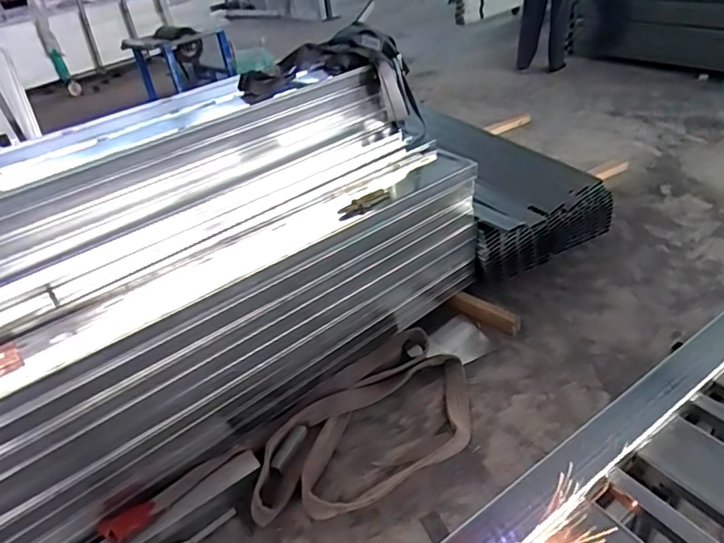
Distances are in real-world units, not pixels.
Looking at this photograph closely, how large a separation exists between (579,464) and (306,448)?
128.7 centimetres

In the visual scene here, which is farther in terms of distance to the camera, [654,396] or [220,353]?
[220,353]

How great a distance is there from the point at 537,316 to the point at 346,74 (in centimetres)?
135.5

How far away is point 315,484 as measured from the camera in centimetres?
162.0

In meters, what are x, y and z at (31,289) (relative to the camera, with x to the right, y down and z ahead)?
(-0.928, 0.051, 1.447)

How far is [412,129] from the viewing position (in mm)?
2128

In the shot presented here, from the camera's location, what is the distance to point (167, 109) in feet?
6.441

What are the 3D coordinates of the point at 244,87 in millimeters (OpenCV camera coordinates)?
(-435, -681, 1912)

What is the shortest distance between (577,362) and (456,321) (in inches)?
21.50

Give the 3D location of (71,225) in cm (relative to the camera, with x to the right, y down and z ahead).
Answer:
(-86.6, -13.8, 153.7)

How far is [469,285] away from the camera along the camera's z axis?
2223 millimetres

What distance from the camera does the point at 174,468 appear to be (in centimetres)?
157.1

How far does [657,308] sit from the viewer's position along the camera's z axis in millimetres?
2172

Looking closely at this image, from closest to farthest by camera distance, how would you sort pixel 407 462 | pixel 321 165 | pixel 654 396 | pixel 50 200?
pixel 654 396 < pixel 50 200 < pixel 407 462 < pixel 321 165

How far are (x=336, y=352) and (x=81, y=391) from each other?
0.817 m

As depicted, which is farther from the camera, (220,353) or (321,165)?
(321,165)

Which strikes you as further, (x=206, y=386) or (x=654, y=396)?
(x=206, y=386)

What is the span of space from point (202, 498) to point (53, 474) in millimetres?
417

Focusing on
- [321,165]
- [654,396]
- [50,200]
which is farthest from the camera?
[321,165]

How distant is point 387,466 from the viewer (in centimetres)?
162.6

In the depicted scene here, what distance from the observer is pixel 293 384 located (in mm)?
1756

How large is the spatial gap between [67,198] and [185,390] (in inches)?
25.77

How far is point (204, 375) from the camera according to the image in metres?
1.515
